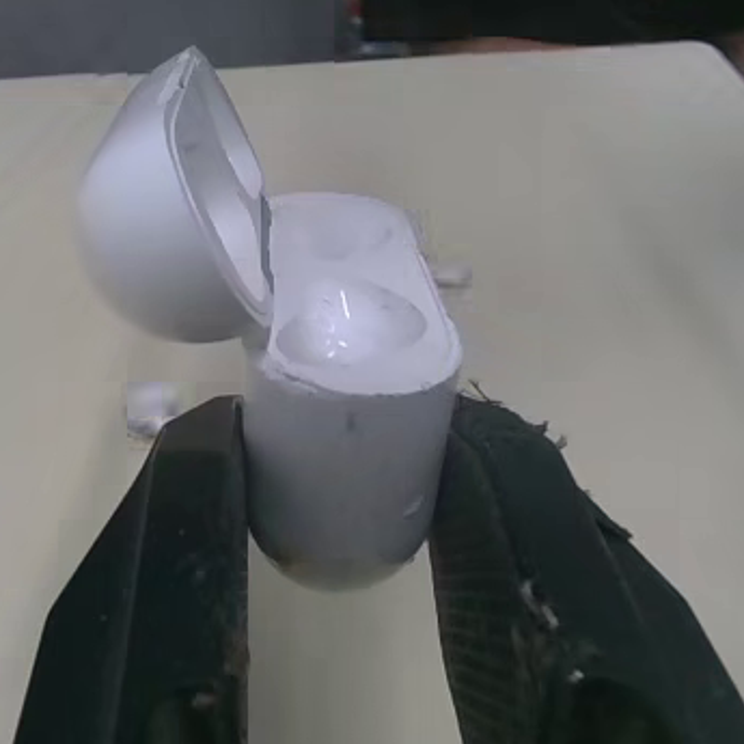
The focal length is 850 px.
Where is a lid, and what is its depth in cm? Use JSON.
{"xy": [171, 201], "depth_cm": 7.5}
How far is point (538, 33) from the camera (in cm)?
83.6
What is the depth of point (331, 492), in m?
0.078
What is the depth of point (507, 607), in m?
0.065
